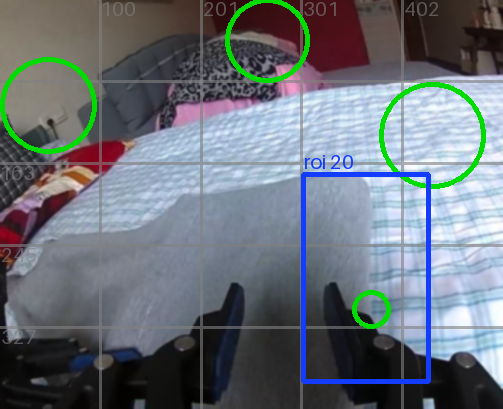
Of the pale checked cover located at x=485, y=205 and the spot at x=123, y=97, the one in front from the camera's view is the pale checked cover located at x=485, y=205.
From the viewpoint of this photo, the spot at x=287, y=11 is 2.883m away.
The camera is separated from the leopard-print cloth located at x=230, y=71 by 1.102m.
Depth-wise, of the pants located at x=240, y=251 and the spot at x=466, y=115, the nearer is the pants located at x=240, y=251.
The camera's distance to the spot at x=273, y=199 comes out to 0.239m.
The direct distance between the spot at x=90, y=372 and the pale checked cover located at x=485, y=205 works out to 0.324m.
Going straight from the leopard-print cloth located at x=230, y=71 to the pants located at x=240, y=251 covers 1.079m.
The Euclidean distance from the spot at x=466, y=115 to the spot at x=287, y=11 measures 3.389m.
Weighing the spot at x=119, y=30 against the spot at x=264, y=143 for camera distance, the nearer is the spot at x=264, y=143.
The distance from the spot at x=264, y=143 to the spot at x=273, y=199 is 0.359m.
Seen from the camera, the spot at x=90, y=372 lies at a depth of 0.064m.
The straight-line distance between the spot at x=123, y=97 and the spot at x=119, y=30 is 0.794m.
